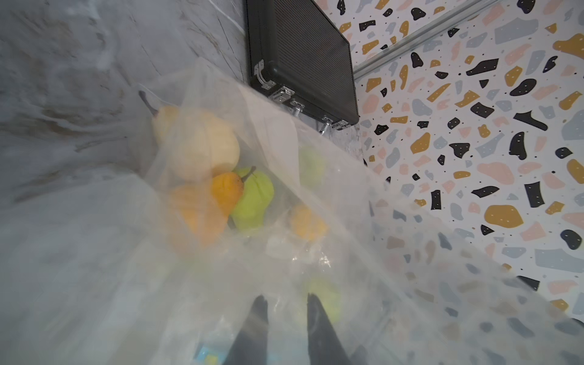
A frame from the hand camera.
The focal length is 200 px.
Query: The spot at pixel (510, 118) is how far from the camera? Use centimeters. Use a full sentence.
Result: The depth of the spot at pixel (510, 118) is 48.7 cm.
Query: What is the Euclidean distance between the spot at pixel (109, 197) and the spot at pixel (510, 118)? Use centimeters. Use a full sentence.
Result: As the crow flies, the spot at pixel (109, 197) to the spot at pixel (510, 118) is 77.3 cm.
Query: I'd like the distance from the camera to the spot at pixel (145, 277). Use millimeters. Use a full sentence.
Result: From the viewpoint of this photo, the spot at pixel (145, 277) is 204 mm away.
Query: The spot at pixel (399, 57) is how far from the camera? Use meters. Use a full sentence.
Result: Along the camera's viewing axis, the spot at pixel (399, 57) is 0.639 m out.
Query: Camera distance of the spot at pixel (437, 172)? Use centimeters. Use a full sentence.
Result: In camera coordinates, the spot at pixel (437, 172) has a depth of 57.6 cm.
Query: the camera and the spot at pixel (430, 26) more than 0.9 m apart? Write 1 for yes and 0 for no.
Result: 0
